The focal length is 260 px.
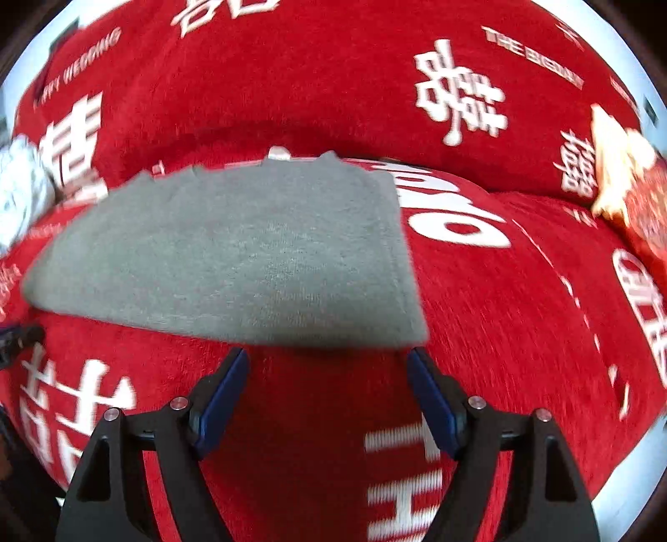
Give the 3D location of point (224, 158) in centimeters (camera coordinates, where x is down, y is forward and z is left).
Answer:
(-22.3, 38.8, 18.1)

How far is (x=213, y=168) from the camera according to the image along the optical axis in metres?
0.38

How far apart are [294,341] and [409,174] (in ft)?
1.07

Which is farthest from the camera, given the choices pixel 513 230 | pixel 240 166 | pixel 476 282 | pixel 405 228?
pixel 240 166

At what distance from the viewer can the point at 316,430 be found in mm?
110

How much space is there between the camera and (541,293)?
0.17 metres

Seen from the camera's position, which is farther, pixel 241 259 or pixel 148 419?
pixel 241 259

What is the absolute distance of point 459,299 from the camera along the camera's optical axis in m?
0.16

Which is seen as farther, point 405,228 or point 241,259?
point 405,228

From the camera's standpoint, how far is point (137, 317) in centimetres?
14.0

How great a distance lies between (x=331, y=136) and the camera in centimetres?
35.1

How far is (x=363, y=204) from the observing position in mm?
199

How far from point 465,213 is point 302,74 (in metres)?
0.30

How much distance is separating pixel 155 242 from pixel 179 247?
0.114 feet

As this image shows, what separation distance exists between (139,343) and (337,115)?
1.230ft

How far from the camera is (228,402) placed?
0.09m

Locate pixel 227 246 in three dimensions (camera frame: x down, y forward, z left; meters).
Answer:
(-0.028, 0.176, 0.072)

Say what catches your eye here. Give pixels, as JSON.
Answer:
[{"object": "orange cushion", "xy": [625, 184]}]
